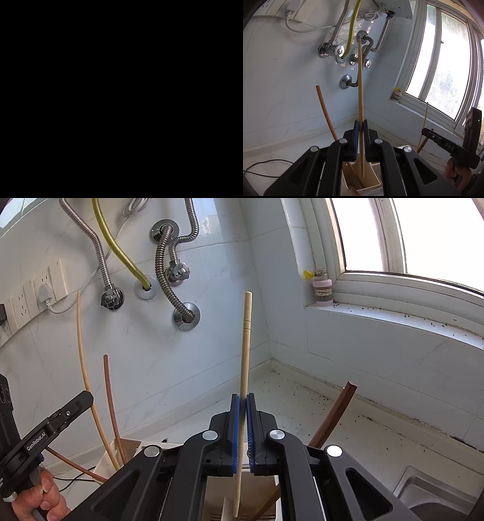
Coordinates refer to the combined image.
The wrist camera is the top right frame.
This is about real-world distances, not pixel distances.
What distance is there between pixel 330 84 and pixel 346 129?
0.271m

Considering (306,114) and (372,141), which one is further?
(306,114)

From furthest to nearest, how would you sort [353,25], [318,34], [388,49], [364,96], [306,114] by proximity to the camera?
[364,96] → [388,49] → [306,114] → [353,25] → [318,34]

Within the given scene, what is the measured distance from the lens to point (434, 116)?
433 mm

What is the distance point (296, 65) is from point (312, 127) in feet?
0.819

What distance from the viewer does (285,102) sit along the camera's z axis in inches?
7.76

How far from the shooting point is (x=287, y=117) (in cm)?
22.0

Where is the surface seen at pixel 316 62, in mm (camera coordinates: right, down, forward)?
(-133, -113, 233)

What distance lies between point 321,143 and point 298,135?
106 mm

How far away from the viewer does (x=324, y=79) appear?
11.31 inches

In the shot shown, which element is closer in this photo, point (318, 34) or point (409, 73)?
point (318, 34)

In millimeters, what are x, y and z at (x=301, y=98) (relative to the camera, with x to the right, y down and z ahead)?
(-188, -7, 244)

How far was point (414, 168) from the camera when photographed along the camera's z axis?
4.2 cm

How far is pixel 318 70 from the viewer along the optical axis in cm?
25.3

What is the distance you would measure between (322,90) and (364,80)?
264 millimetres

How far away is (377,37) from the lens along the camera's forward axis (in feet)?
1.321

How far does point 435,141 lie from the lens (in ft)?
0.459
